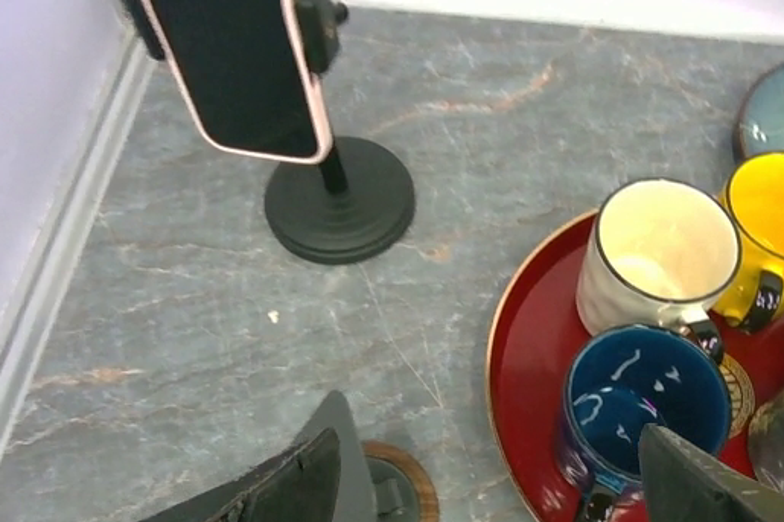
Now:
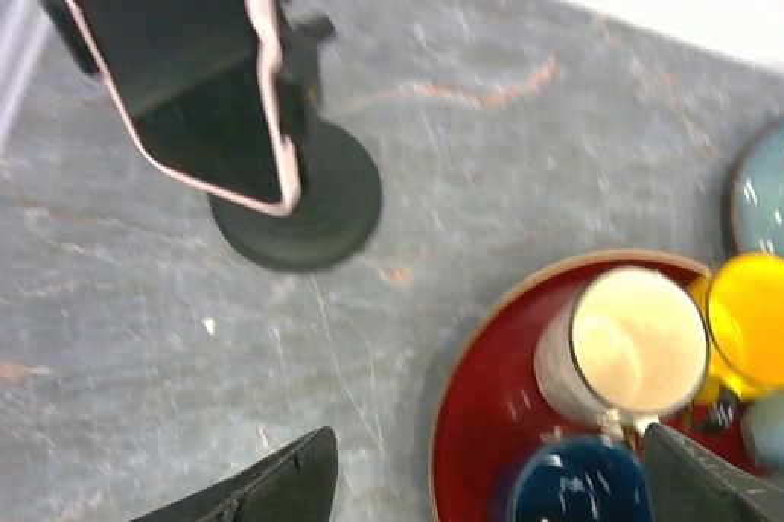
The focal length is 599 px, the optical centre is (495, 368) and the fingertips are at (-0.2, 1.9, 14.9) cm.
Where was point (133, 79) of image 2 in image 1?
[190, 50]
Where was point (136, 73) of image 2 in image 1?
[193, 44]
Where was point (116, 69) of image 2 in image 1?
[178, 46]
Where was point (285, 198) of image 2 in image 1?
[320, 146]
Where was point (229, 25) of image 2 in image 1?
out of view
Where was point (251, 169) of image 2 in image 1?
[288, 119]
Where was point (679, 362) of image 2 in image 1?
[714, 254]
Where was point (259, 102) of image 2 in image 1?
[285, 34]
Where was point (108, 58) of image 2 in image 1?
[172, 39]
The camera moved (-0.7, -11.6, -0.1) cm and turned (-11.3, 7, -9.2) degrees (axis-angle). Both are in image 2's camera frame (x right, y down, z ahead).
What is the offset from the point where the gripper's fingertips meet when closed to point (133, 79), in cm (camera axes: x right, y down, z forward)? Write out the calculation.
Match in image 1: (190, 50)
Lens distortion: small
Corrected for the turn = (190, 50) rotated by (11.3, -7, 9.2) degrees = (113, -221)
Shift in y = -221 − 79 = -300 px
Pixels from centre = -221 − 368 = -589 px
Depth = (focal length × move down − pixels from centre × move ahead) ÷ shift = (599 × (-11.6) − (-589) × (-0.1)) ÷ (-300) = (-6948.4 − 58.9) ÷ (-300) = -7007.3 ÷ (-300) = 23.4 cm
Right of the camera ≈ -14.4 cm
Down from the camera ≈ -11.4 cm
Offset = (right, down, depth) − fingertips = (-14.4, -11.4, 23.4) − (-0.2, 1.9, 14.9) = (-14.2, -13.3, 8.5) cm
Is that point where the fingertips would close? no
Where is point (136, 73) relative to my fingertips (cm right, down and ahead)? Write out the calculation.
Match in image 1: (193, 44)
Lens distortion: small
Corrected for the turn = (193, 44) rotated by (11.3, -7, 9.2) degrees = (118, -229)
Shift in y = -229 − 73 = -302 px
Pixels from centre = -229 − 368 = -597 px
Depth = (focal length × move down − pixels from centre × move ahead) ÷ shift = (599 × (-11.6) − (-597) × (-0.1)) ÷ (-302) = (-6948.4 − 59.7) ÷ (-302) = -7008.1 ÷ (-302) = 23.2 cm
Right of the camera ≈ -14.1 cm
Down from the camera ≈ -11.6 cm
Offset = (right, down, depth) − fingertips = (-14.1, -11.6, 23.2) − (-0.2, 1.9, 14.9) = (-13.9, -13.5, 8.3) cm
Is that point where the fingertips would close? no
